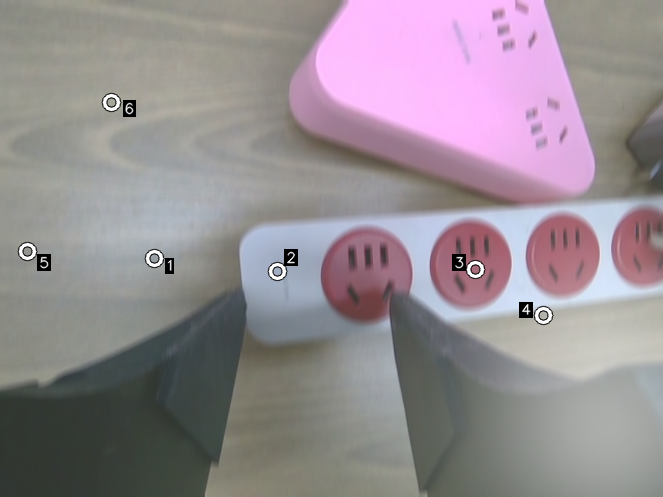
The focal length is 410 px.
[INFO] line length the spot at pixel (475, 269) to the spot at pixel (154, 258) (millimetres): 133
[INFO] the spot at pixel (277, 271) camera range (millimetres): 150
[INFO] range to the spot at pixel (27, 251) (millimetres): 159
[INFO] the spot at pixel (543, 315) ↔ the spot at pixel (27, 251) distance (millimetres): 238
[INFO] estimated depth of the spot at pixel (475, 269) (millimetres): 165
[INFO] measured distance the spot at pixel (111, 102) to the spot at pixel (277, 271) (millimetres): 98
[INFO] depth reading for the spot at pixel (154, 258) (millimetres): 169
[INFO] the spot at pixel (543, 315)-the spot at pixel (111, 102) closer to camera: spot at pixel (111, 102)
